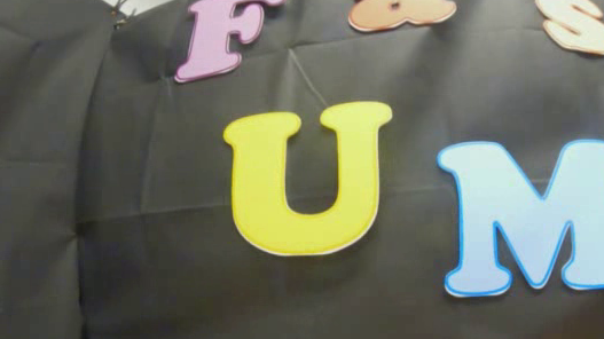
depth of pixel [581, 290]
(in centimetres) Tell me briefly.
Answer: 49.2 cm, roughly.
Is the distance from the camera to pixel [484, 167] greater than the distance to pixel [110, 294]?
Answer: No.
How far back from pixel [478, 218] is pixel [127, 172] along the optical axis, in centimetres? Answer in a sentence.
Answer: Pixel [127, 172] is farther by 31.2 cm.
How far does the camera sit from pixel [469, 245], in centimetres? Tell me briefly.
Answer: 58.9 cm.
